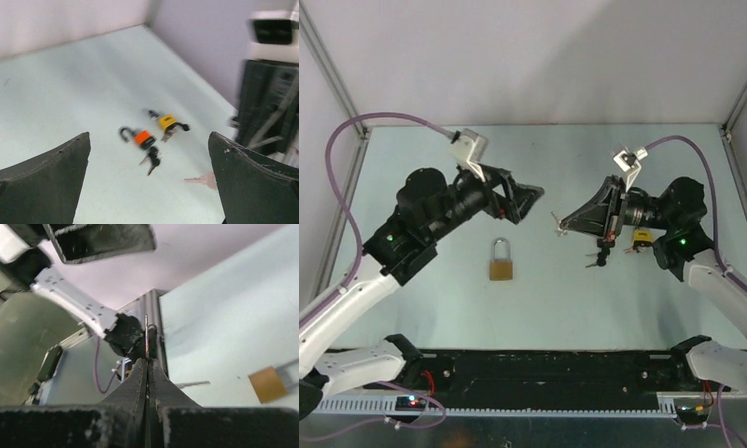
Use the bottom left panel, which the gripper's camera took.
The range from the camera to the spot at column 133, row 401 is 8.1 cm.
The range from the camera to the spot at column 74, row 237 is 17.0 cm.
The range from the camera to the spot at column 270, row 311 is 50.4 cm.
